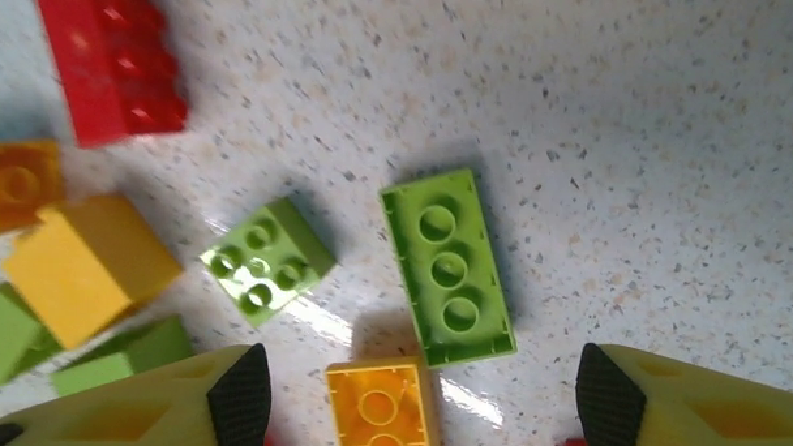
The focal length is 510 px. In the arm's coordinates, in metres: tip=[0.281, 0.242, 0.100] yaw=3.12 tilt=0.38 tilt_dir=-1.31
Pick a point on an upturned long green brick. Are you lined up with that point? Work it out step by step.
Upturned long green brick: at (446, 266)
Going straight down, the gripper lands at: (448, 260)
Offset right in the picture ≈ -0.001 m
Offset up in the picture ≈ -0.003 m
Picture right, in the arm's axes = (cos(yaw), sin(yaw)) = (cos(3.12), sin(3.12)) = (-1.000, 0.022)
Picture up, in the arm's axes = (-sin(yaw), cos(yaw)) = (-0.022, -1.000)
Move = offset right × picture right + offset up × picture up = -0.001 × (-1.000, 0.022) + (-0.003) × (-0.022, -1.000) = (0.001, 0.003) m
Goal = tip + move = (0.281, 0.242) + (0.001, 0.003) = (0.282, 0.245) m
Length of the move = √(0.001² + 0.003²) = 0.003 m
Lined up (within 0.02 m)? 0.003 < 0.02, so yes
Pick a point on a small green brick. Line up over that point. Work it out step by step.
Small green brick: at (266, 257)
Going straight down, the gripper lands at: (448, 260)
Offset right in the picture ≈ -0.060 m
Offset up in the picture ≈ 0.002 m
Picture right, in the arm's axes = (cos(yaw), sin(yaw)) = (cos(3.12), sin(3.12)) = (-1.000, 0.022)
Picture up, in the arm's axes = (-sin(yaw), cos(yaw)) = (-0.022, -1.000)
Move = offset right × picture right + offset up × picture up = -0.060 × (-1.000, 0.022) + 0.002 × (-0.022, -1.000) = (0.060, -0.003) m
Goal = tip + move = (0.281, 0.242) + (0.060, -0.003) = (0.341, 0.239) m
Length of the move = √(0.060² + (-0.003)²) = 0.060 m
Lined up before the move (within 0.02 m)? 0.060 ≥ 0.02, so no
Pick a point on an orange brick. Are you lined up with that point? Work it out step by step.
Orange brick: at (384, 423)
Going straight down, the gripper lands at: (448, 260)
Offset right in the picture ≈ -0.022 m
Offset up in the picture ≈ -0.054 m
Picture right, in the arm's axes = (cos(yaw), sin(yaw)) = (cos(3.12), sin(3.12)) = (-1.000, 0.022)
Picture up, in the arm's axes = (-sin(yaw), cos(yaw)) = (-0.022, -1.000)
Move = offset right × picture right + offset up × picture up = -0.022 × (-1.000, 0.022) + (-0.054) × (-0.022, -1.000) = (0.023, 0.054) m
Goal = tip + move = (0.281, 0.242) + (0.023, 0.054) = (0.304, 0.296) m
Length of the move = √(0.023² + 0.054²) = 0.059 m
Lined up (within 0.02 m)? 0.059 ≥ 0.02, so no
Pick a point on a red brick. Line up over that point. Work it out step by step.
Red brick: at (107, 38)
Going straight down, the gripper lands at: (448, 260)
Offset right in the picture ≈ -0.104 m
Offset up in the picture ≈ 0.073 m
Picture right, in the arm's axes = (cos(yaw), sin(yaw)) = (cos(3.12), sin(3.12)) = (-1.000, 0.022)
Picture up, in the arm's axes = (-sin(yaw), cos(yaw)) = (-0.022, -1.000)
Move = offset right × picture right + offset up × picture up = -0.104 × (-1.000, 0.022) + 0.073 × (-0.022, -1.000) = (0.102, -0.075) m
Goal = tip + move = (0.281, 0.242) + (0.102, -0.075) = (0.383, 0.167) m
Length of the move = √(0.102² + (-0.075)²) = 0.127 m
Lined up before the move (within 0.02 m)? 0.127 ≥ 0.02, so no
